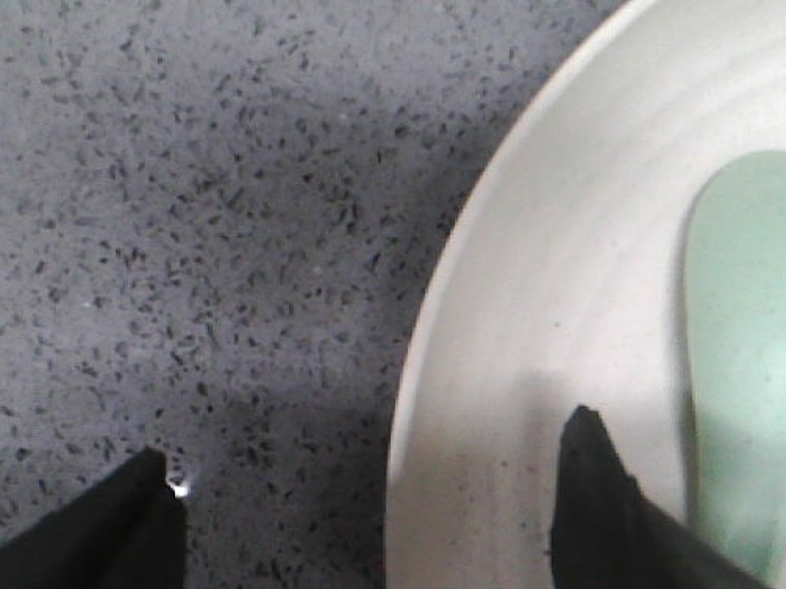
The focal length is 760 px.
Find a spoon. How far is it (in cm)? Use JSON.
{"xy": [777, 352], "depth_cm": 14.1}
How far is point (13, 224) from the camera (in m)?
0.151
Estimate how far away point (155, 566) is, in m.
0.102
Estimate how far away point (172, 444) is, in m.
0.149
